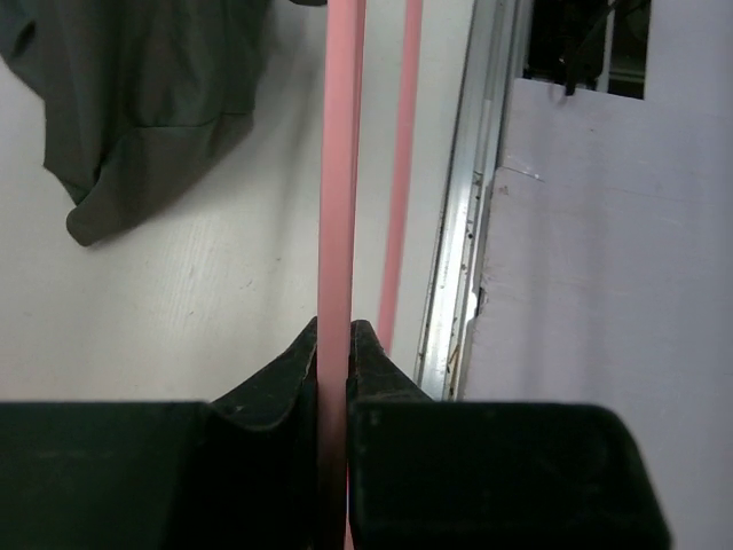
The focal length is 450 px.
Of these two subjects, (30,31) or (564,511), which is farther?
(30,31)

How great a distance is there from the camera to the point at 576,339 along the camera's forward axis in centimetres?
37.7

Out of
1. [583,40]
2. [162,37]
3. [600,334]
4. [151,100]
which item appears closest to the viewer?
[162,37]

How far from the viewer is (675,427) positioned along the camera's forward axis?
1.190ft

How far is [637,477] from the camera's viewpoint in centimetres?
3.2

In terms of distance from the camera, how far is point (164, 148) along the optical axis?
1.209 ft

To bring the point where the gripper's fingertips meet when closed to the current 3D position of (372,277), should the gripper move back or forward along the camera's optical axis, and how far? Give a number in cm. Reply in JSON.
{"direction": "forward", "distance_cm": 24.5}

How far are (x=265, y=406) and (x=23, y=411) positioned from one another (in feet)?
0.155

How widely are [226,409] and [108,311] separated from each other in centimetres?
38.0

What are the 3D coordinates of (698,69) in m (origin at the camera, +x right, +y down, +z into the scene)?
(0.320, -0.197, 0.418)

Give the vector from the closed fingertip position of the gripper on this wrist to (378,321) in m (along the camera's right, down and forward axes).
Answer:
(0.023, 0.019, 0.238)

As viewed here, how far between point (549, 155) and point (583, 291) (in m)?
0.126

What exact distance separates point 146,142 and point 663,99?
0.465 metres

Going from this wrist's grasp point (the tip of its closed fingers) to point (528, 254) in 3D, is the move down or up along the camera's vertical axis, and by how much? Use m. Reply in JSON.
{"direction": "up", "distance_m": 0.038}

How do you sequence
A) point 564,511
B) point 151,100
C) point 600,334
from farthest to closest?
point 600,334, point 151,100, point 564,511

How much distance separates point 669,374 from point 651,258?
0.099 m

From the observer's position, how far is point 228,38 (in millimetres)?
377

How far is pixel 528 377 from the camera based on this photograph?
0.373 metres

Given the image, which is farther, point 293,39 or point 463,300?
point 293,39

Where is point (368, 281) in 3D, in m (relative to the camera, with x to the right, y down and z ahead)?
(0.009, 0.002, 0.394)

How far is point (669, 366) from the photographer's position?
0.371 m

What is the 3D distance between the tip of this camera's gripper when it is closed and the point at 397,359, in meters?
0.241

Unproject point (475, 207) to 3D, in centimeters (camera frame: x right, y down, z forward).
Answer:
(10.6, -6.4, 40.4)

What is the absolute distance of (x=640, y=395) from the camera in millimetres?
368

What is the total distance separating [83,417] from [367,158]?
0.399m

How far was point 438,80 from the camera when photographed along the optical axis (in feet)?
1.388

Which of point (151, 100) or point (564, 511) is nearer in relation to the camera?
point (564, 511)
